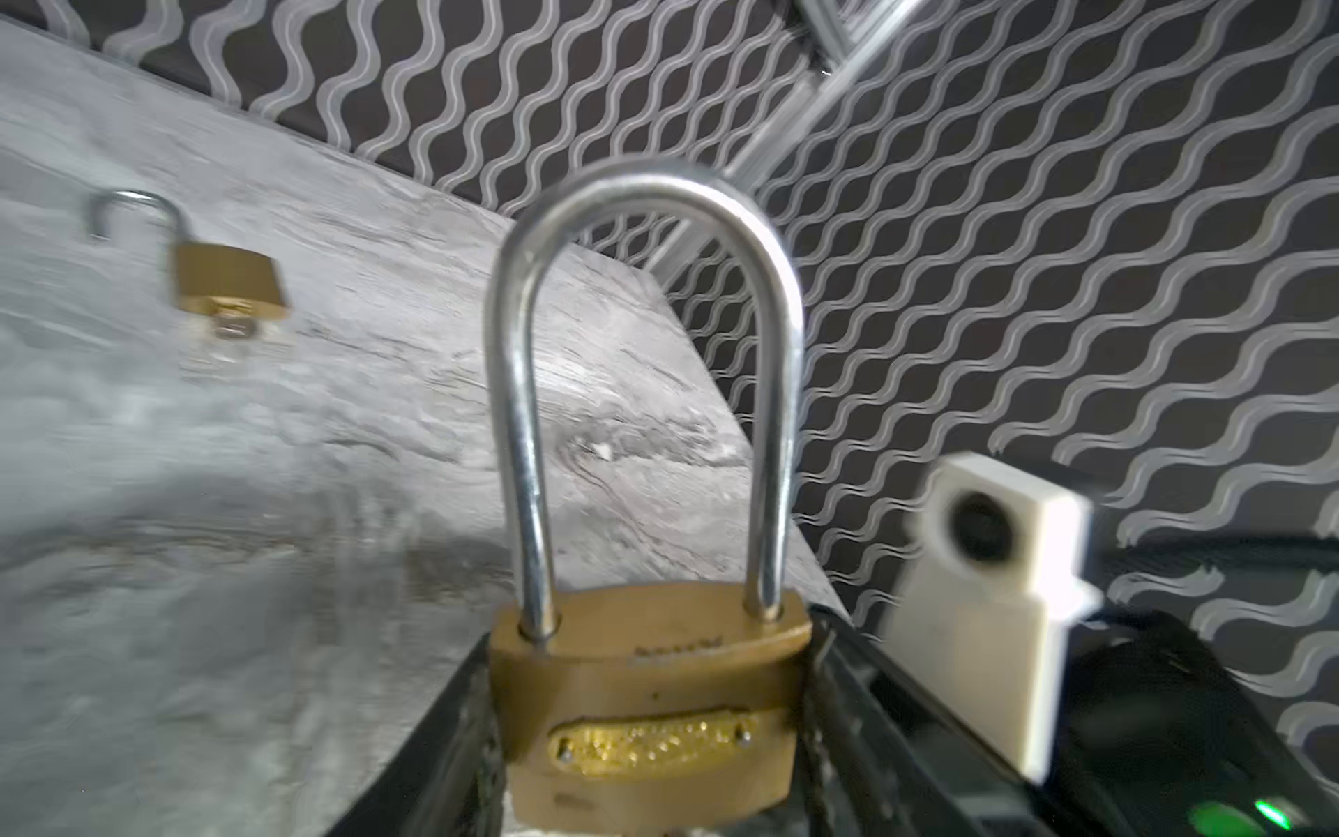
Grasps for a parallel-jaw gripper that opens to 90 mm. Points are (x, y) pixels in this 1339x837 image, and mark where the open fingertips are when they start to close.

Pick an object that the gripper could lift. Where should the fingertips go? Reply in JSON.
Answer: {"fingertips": [[142, 276], [298, 297]]}

